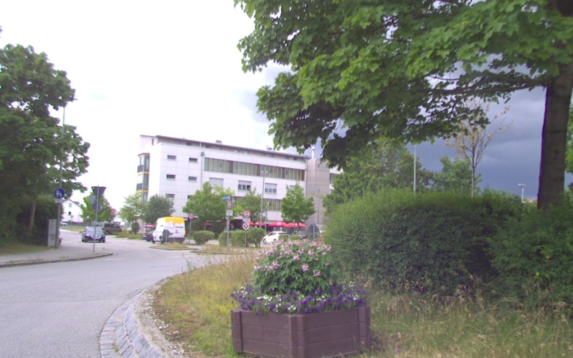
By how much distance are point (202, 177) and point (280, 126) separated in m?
65.7

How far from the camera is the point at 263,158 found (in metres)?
79.2

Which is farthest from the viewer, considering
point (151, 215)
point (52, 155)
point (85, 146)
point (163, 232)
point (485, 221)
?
point (151, 215)

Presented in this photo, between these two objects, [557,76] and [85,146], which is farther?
[85,146]

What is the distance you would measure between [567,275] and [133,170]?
77.3 m

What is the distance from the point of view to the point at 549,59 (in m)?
3.66

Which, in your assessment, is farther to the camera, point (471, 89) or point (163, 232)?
point (163, 232)

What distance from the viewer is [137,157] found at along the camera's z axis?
235 feet

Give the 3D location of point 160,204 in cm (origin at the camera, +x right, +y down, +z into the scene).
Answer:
(-1607, 328, 5802)

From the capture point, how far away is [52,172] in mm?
25647

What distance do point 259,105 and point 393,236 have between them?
2.50 m

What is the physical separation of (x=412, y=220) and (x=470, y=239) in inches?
32.0

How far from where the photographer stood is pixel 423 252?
5.92 m

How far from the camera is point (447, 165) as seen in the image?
33.3 meters

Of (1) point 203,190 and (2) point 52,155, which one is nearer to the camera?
(2) point 52,155

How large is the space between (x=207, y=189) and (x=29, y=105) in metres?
42.0

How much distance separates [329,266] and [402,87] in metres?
4.57

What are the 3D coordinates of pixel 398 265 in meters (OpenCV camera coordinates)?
(1.52, 1.14, 6.01)

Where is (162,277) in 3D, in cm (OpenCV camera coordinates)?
(-325, 253, 1178)

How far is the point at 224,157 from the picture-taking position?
72.9 meters

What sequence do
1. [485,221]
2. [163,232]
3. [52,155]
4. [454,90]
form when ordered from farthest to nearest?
[163,232], [52,155], [485,221], [454,90]

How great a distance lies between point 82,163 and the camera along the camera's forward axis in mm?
27844

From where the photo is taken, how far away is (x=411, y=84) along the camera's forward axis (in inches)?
169
